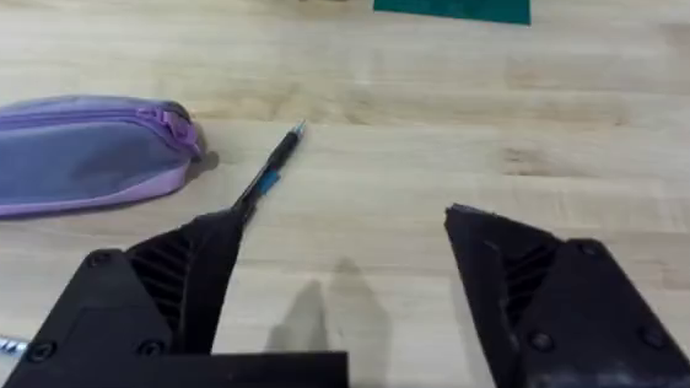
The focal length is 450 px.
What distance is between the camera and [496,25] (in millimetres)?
453

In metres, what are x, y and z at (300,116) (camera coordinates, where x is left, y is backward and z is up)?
(0.041, -0.407, 0.071)

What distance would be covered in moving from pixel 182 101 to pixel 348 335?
0.260 m

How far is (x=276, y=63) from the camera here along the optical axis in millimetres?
434

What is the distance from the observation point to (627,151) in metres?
0.387

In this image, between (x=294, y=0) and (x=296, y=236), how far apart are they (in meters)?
0.265

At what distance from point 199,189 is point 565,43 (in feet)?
1.229

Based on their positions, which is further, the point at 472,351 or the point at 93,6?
the point at 93,6

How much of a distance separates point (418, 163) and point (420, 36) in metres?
0.148

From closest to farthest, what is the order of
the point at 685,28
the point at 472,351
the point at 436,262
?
the point at 472,351 → the point at 436,262 → the point at 685,28

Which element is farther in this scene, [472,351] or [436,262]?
[436,262]

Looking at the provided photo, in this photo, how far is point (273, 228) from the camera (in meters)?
0.361

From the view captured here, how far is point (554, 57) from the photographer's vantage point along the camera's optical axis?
0.434 meters

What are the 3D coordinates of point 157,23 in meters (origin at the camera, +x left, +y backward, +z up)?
(0.194, -0.459, 0.176)

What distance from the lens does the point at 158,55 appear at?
17.34 inches

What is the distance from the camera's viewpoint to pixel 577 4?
466 mm

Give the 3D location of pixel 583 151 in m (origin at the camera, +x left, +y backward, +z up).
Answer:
(-0.205, -0.388, 0.037)

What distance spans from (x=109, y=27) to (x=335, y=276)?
1.157ft

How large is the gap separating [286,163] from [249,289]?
0.360 ft

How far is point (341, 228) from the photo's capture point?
1.181 feet

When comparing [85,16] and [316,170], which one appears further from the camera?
[85,16]

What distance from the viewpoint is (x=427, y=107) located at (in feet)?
1.343

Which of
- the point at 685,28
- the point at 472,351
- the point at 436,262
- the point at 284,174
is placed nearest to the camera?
the point at 472,351
